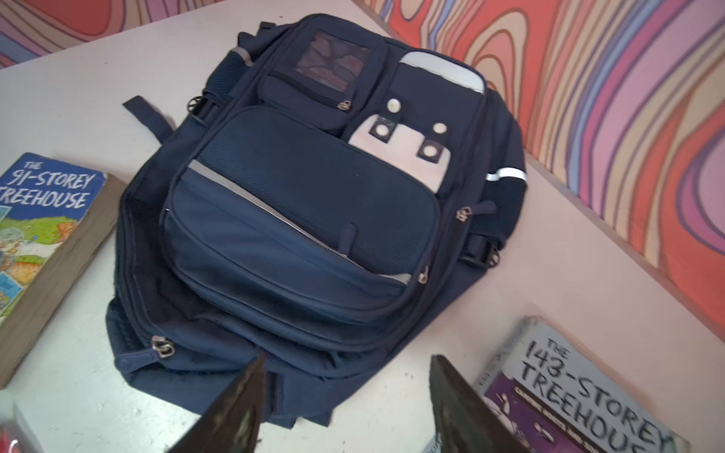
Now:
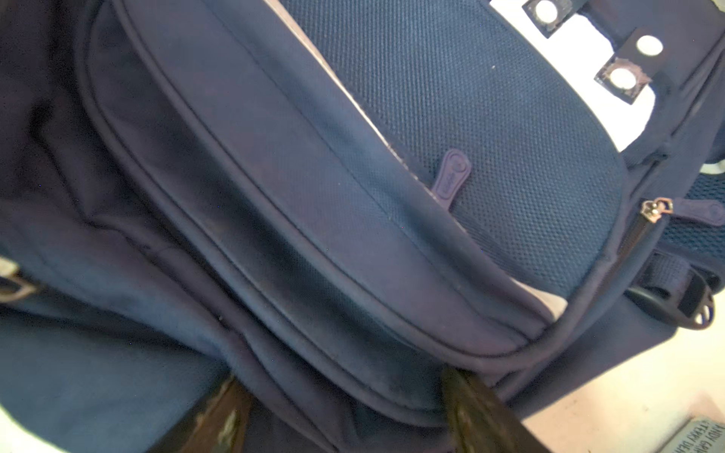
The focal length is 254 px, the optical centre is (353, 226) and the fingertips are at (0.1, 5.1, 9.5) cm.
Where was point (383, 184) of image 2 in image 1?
[314, 255]
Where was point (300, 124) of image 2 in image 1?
[270, 242]
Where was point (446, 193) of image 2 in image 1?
[345, 248]
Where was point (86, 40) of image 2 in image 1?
[164, 241]
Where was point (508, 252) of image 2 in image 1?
[380, 264]
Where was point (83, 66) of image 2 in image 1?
[166, 254]
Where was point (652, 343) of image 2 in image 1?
[475, 280]
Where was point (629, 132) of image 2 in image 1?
[438, 179]
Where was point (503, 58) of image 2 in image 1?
[362, 168]
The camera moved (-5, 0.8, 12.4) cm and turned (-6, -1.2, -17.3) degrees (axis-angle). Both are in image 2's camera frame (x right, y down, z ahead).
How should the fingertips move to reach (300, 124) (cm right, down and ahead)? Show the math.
Match in image 1: (270, 242)
Lens distortion: small, but non-square pixels can throw off triangulation
Depth by eye ≈ 9.1 cm
Right of the camera ≈ -1.9 cm
Down from the camera ≈ -3.4 cm
Offset = (right, down, depth) − fingertips = (-1.9, -3.4, 9.1) − (0.1, 5.1, 9.5) = (-2.0, -8.5, -0.4) cm
Would the fingertips close on that exact spot? no
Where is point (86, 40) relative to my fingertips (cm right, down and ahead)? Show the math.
Match in image 1: (164, 241)
Lens distortion: small, but non-square pixels can throw off triangulation
Depth by eye ≈ 8.5 cm
Right of the camera ≈ -8.9 cm
Down from the camera ≈ -5.8 cm
Offset = (right, down, depth) − fingertips = (-8.9, -5.8, 8.5) − (0.1, 5.1, 9.5) = (-9.0, -10.9, -1.0) cm
Would the fingertips close on that exact spot? no
